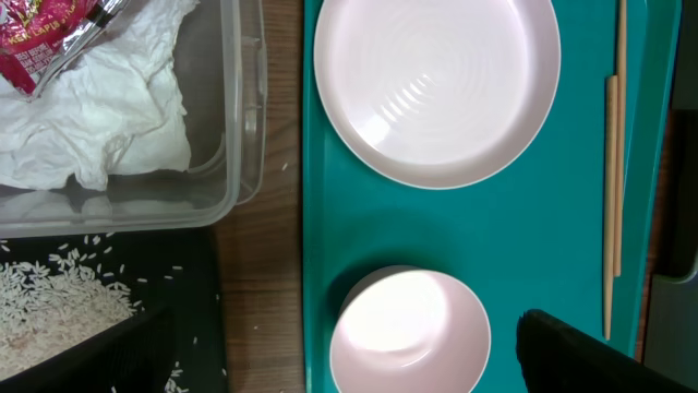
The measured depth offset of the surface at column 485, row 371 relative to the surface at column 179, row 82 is 78 millimeters.
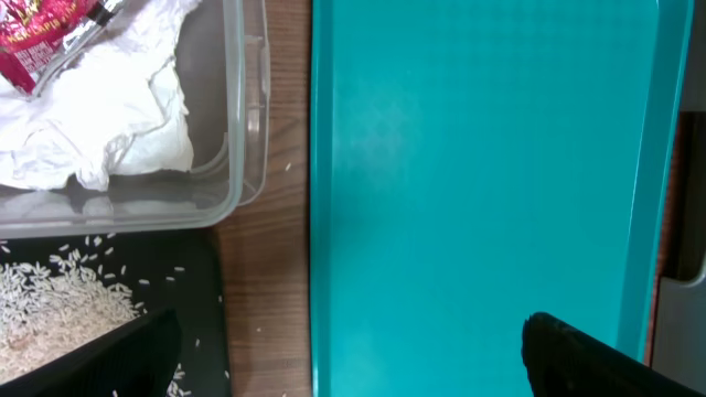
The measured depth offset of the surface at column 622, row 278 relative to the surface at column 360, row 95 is 58 millimeters.
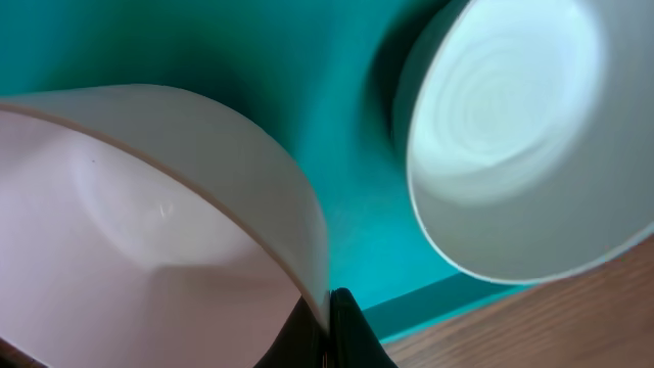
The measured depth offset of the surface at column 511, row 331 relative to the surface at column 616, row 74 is 90 millimeters.
